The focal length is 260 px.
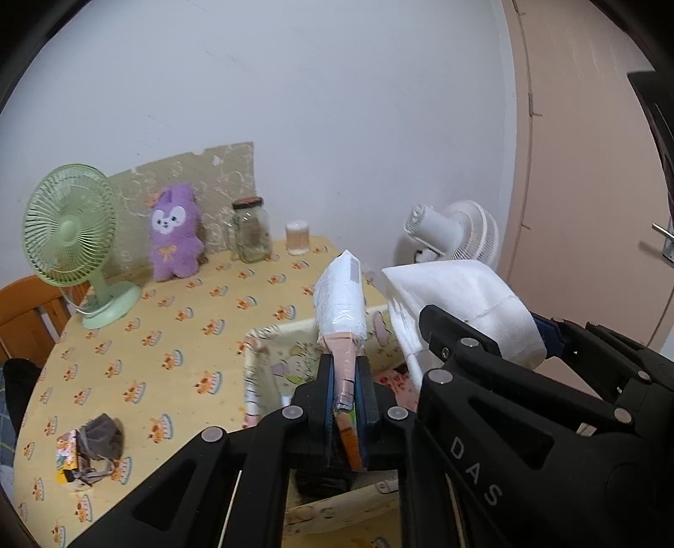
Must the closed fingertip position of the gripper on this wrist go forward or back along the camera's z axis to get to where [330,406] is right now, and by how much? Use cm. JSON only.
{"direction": "back", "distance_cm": 4.6}

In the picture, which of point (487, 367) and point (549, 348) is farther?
point (549, 348)

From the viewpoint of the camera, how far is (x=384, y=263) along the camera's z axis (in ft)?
2.899

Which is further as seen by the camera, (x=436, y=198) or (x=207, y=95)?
(x=436, y=198)

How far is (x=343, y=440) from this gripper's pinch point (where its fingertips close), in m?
0.094

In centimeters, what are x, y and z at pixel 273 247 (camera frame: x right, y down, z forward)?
(-17.3, -12.5, 65.5)

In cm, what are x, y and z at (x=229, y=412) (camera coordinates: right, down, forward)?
(-12.1, 12.9, 24.7)

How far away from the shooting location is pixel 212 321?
1.275ft

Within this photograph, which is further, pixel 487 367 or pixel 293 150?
pixel 293 150

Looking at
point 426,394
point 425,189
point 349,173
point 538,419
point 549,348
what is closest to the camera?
point 538,419

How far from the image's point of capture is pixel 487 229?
24.03 inches

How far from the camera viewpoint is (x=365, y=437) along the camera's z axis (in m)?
0.069

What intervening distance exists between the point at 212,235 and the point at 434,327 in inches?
25.77

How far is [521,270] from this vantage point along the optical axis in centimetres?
97.8

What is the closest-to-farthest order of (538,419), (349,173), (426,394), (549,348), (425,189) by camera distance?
(538,419) < (426,394) < (549,348) < (349,173) < (425,189)

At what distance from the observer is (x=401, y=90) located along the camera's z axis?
58.9 centimetres

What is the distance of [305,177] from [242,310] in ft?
1.361

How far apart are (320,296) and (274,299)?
313mm

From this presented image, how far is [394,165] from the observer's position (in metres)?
0.714

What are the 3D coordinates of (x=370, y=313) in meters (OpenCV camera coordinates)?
(0.028, 0.017, 0.237)

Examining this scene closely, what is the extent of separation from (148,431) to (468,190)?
3.690 ft

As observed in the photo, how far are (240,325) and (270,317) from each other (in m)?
0.049

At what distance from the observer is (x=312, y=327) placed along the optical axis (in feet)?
0.734

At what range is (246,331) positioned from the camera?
0.367m

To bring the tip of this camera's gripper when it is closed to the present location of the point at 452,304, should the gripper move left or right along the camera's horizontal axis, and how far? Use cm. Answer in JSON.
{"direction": "right", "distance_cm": 5.8}

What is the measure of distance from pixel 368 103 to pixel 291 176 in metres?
0.312

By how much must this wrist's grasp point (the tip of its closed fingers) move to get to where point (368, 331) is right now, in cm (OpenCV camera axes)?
(2.7, -0.1, 11.2)
